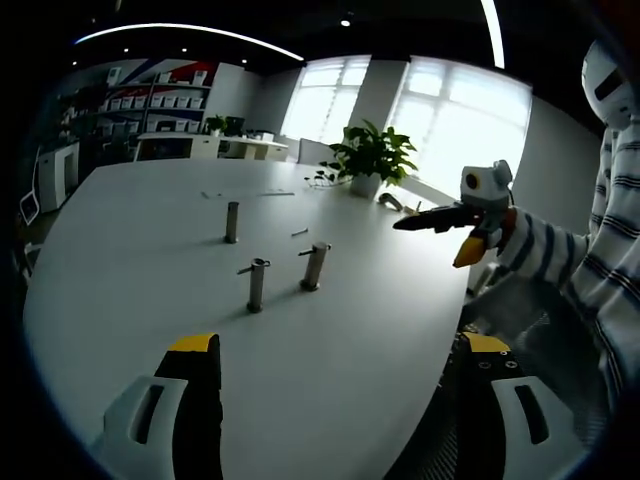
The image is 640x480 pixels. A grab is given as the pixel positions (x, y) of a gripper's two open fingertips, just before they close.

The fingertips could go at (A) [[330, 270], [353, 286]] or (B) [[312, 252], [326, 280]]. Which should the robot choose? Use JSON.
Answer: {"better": "B", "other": "misses"}

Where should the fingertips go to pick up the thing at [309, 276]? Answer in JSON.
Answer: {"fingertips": [[306, 257], [327, 272]]}

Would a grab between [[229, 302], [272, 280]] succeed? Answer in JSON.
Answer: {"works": true}

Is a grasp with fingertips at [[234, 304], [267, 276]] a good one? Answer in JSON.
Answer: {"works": true}

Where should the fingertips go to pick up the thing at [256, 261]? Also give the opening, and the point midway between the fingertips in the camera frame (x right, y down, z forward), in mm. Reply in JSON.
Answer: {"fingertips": [[239, 280], [267, 295]], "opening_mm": 36, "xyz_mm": [-85, 44, 204]}

